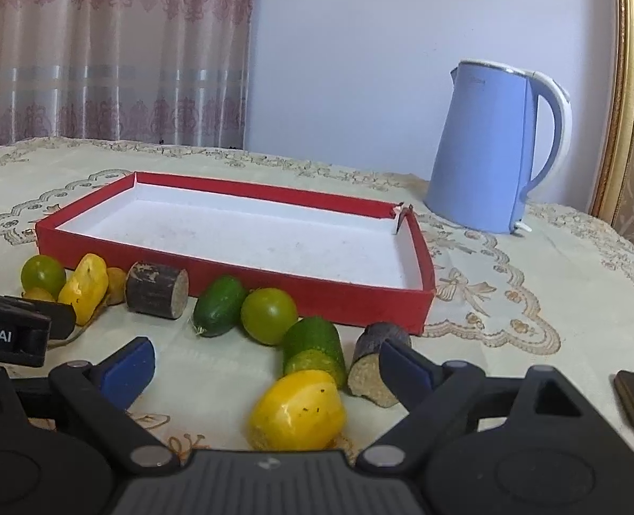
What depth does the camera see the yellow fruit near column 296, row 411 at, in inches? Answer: 6.2 in.
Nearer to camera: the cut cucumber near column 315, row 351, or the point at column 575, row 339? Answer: The cut cucumber near column 315, row 351.
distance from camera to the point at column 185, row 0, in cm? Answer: 110.1 cm.
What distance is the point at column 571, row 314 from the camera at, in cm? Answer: 33.0 cm.
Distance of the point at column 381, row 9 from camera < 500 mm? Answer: No.
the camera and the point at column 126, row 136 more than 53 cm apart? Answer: Yes.
